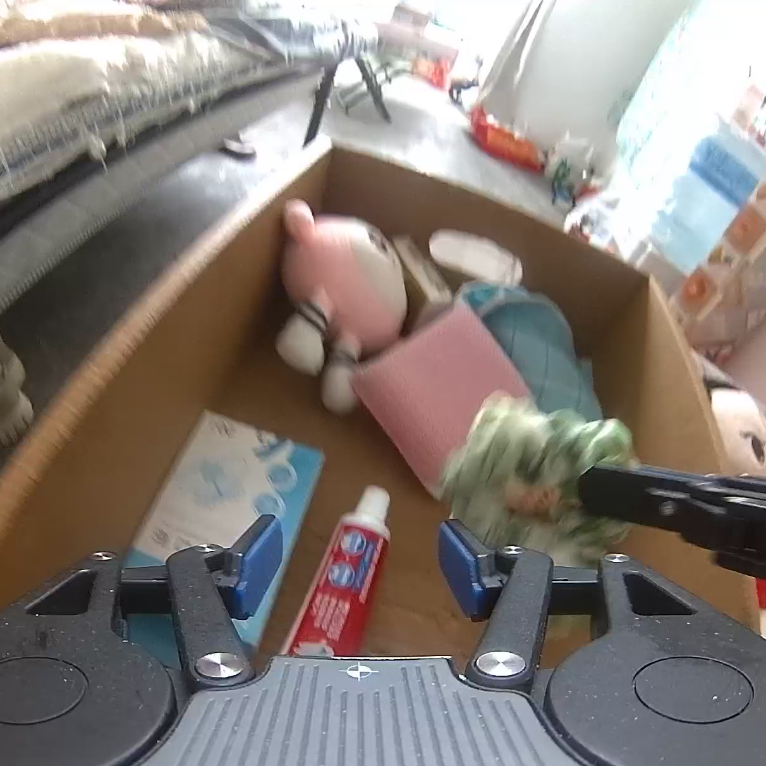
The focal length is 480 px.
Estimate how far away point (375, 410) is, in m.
0.276
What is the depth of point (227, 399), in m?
0.271
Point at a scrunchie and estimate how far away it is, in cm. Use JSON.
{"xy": [533, 464], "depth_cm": 15.9}
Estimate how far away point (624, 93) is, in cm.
173.6
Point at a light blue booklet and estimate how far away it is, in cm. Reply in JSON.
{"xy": [230, 490], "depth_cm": 22.5}
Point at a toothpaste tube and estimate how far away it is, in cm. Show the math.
Position in the image: (343, 584)
Opposite edges: (320, 565), (372, 587)
Apparent size = sqrt((372 - 320)^2 + (587 - 565)^2) = 56 px
Real size ≈ 2.6 cm
Distance from the camera = focal length * real size / apparent size = 480 * 2.6 / 56 = 22.3 cm
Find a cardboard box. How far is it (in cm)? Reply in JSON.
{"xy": [150, 352], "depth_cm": 16.5}
